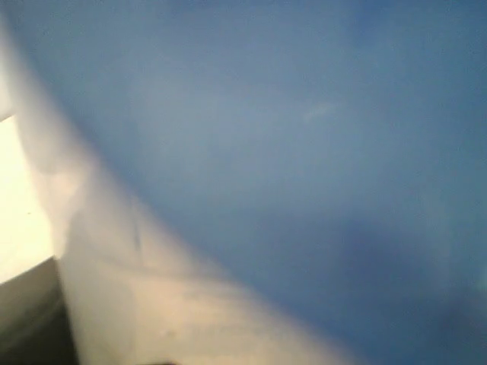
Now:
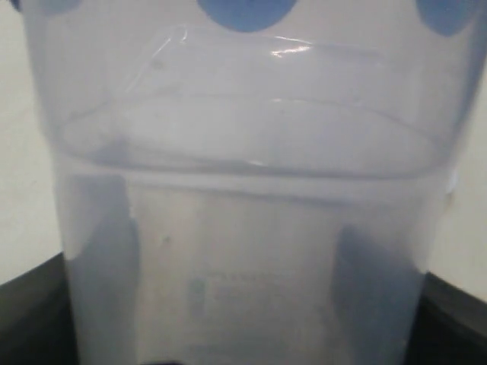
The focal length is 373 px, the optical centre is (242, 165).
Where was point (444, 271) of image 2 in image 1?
out of view
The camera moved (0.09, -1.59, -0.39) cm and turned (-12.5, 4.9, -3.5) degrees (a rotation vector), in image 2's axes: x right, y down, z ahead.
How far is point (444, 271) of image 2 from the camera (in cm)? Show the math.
Same point in image 1: out of view, so can't triangulate
Depth by eye: about 19.5 cm
